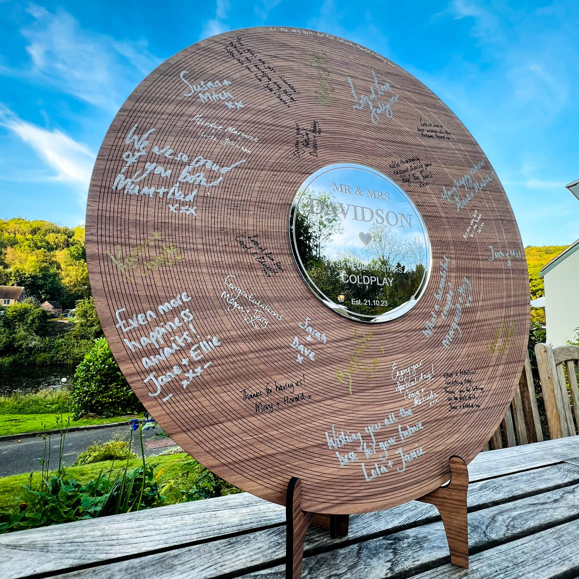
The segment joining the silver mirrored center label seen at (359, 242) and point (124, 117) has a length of 20.9 cm.
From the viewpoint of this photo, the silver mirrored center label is 40.3 cm away.
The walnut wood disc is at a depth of 34.4 cm.
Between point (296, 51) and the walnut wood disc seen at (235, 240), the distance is 20.1 cm.
